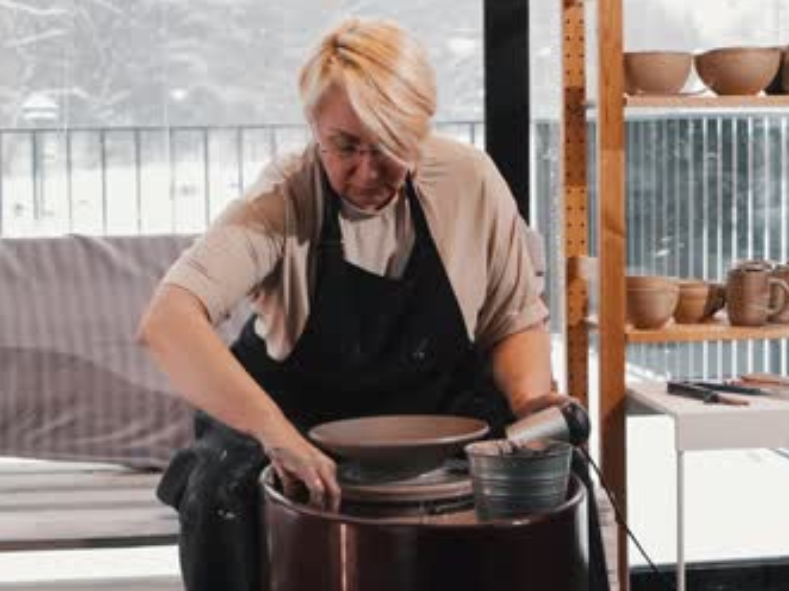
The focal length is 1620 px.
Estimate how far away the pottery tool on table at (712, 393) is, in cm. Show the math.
Endpoints: (666, 384), (748, 405)
Physical size ≈ 15.0 cm
Size in pixels = √((748 − 666)² + (405 − 384)²) = 85 px
Distance = focal length × physical size ÷ size in pixels = 1620 × 15.0 ÷ 85 = 285.9 cm
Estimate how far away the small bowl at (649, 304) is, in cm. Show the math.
Endpoints: (626, 300), (677, 300)
Physical size ≈ 9.1 cm
Size in pixels = 677 − 626 = 51 px
Distance = focal length × physical size ÷ size in pixels = 1620 × 9.1 ÷ 51 = 289.1 cm
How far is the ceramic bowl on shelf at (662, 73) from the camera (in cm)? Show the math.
Endpoints: (623, 72), (691, 72)
Physical size ≈ 12.2 cm
Size in pixels = 691 − 623 = 68 px
Distance = focal length × physical size ÷ size in pixels = 1620 × 12.2 ÷ 68 = 290.6 cm
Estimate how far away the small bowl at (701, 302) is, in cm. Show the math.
Endpoints: (676, 302), (724, 302)
Physical size ≈ 8.9 cm
Size in pixels = 724 − 676 = 48 px
Distance = focal length × physical size ÷ size in pixels = 1620 × 8.9 ÷ 48 = 300.4 cm
